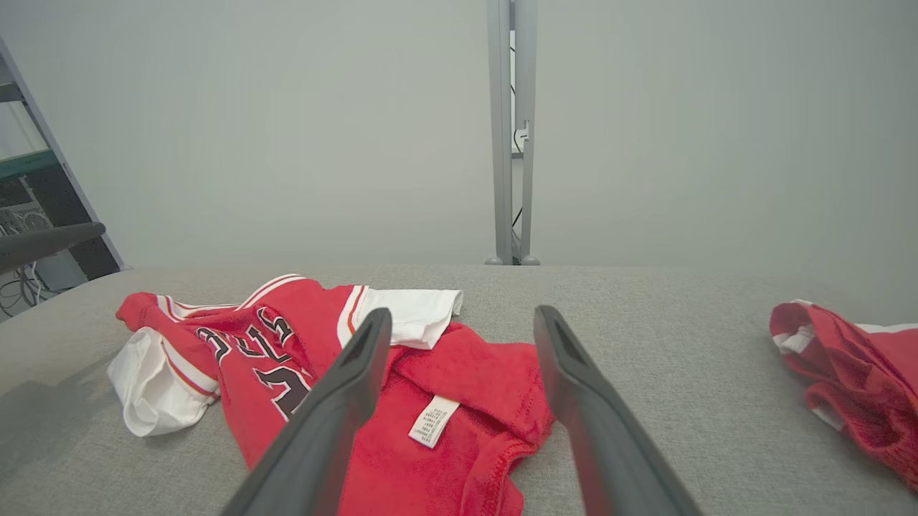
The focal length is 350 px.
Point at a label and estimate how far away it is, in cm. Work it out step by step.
Pixel: (432, 420)
Endpoints: (419, 442), (446, 398)
Size in pixels = sqrt((446 - 419)**2 + (442 - 398)**2) = 52 px
Real size ~ 2.9 cm
Depth = focal length * real size / size in pixels = 350 * 2.9 / 52 = 19.5 cm
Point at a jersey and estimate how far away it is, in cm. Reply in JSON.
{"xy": [472, 366], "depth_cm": 22.5}
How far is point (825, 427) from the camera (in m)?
0.204
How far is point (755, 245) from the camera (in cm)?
63.4
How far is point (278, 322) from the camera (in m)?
0.286
